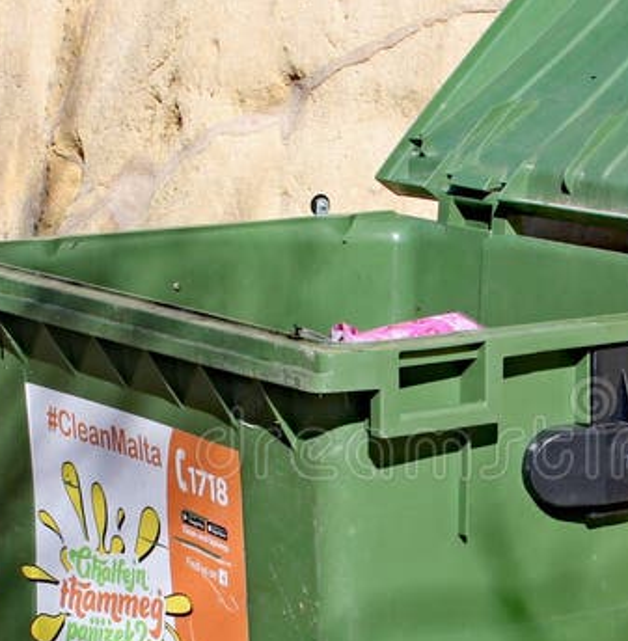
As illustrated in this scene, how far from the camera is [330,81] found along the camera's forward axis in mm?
5713

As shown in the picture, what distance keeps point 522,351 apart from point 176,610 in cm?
79

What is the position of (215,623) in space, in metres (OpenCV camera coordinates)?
(-0.16, 0.49, 3.60)

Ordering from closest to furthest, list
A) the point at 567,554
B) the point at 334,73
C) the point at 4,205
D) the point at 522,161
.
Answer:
the point at 567,554, the point at 522,161, the point at 334,73, the point at 4,205

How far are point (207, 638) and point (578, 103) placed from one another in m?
1.39

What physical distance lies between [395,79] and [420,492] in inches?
90.3

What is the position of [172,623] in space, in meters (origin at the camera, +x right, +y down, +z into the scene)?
(-0.24, 0.51, 3.71)

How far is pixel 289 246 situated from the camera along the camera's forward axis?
4.42m

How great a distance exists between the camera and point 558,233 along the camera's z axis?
450cm

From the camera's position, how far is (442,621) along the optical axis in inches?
135

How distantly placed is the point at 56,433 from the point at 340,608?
2.65ft

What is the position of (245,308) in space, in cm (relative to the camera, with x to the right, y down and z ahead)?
(-14, -2, 443)

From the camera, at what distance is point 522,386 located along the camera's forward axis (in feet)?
11.2

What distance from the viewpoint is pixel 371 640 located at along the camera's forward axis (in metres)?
3.38

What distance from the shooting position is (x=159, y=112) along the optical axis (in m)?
6.30

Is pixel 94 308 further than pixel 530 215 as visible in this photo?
No

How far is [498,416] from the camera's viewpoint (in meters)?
3.34

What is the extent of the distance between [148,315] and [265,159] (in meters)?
2.37

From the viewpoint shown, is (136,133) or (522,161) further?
(136,133)

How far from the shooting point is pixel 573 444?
136 inches

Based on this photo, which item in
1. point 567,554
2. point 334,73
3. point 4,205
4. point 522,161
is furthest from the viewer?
point 4,205

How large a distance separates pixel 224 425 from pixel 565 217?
1024 mm

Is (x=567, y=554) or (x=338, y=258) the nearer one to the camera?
(x=567, y=554)
